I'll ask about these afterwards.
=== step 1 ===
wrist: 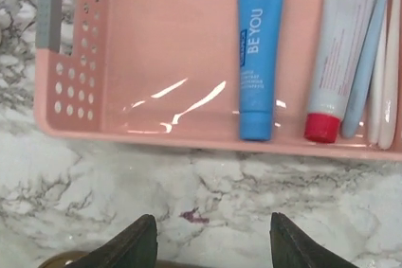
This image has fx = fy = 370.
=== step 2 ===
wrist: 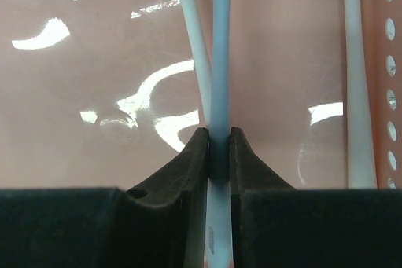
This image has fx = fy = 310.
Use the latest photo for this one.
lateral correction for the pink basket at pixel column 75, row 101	left
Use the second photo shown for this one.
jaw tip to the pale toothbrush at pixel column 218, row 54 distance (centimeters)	5
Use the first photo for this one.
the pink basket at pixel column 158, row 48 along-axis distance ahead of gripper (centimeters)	23
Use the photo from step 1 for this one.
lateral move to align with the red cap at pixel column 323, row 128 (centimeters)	8 to the right
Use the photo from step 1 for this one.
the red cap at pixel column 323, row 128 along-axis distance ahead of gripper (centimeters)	14
